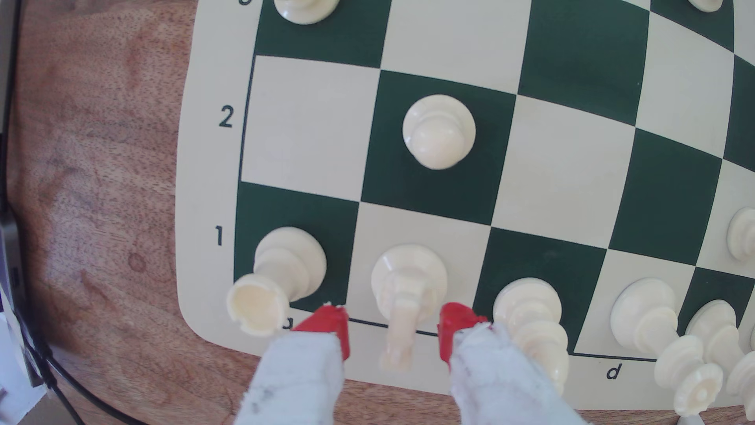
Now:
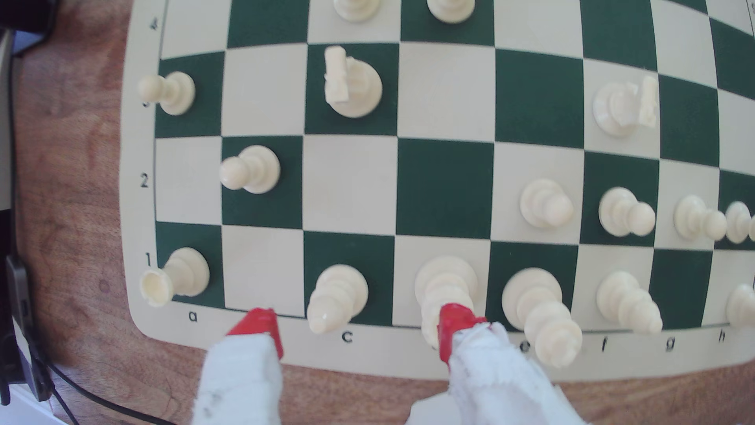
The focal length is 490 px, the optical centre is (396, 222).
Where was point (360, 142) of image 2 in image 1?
[590, 121]
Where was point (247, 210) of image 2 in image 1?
[408, 186]
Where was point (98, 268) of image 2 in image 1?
[129, 236]
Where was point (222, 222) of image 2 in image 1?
[362, 199]
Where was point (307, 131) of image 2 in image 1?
[520, 89]
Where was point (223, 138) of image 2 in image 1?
[383, 73]
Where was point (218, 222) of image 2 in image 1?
[355, 197]
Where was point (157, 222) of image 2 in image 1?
[242, 182]
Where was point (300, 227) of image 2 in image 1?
[488, 222]
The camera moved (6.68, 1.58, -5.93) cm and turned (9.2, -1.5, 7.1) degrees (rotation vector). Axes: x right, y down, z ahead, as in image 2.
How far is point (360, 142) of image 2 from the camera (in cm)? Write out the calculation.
Same point in image 1: (590, 121)
Lens distortion: too large to triangulate
Depth: about 18.2 cm
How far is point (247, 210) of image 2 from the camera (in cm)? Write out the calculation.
Same point in image 1: (408, 186)
Lens distortion: small
Without the rotation = (408, 186) rotated by (-9.2, 1.5, -7.1) degrees = (421, 263)
Shift in x = 421 - 247 = 174 px
Pixels from centre = 421 - 396 = 25 px
Depth = (focal length * move right - pixels from centre * move ahead) / shift = (490 * 6.68 - 25 * (-5.93)) / 174 = (3273.2 - (-148.25)) / 174 = 3421.45 / 174 = 19.7 cm
